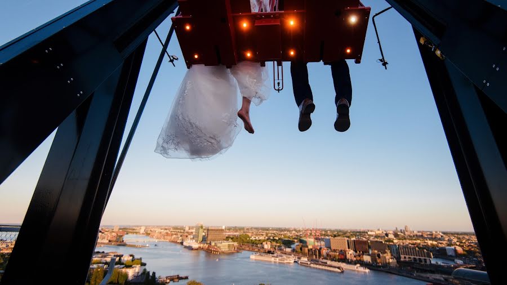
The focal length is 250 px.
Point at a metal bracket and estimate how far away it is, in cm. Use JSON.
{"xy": [378, 39], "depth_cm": 209.2}
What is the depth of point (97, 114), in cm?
162.0
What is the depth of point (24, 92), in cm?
92.8
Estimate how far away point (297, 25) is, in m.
1.77
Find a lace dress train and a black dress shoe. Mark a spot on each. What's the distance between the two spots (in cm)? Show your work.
Lace dress train: at (201, 115), depth ≈ 197.6 cm
Black dress shoe: at (305, 114), depth ≈ 203.9 cm
Offset in the image plane ≈ 84.8 cm
Depth offset = 203.9 - 197.6 = 6.3 cm
Distance = √(offset in the image plane² + depth offset²) = √(84.8² + 6.3²) = 85.0 cm
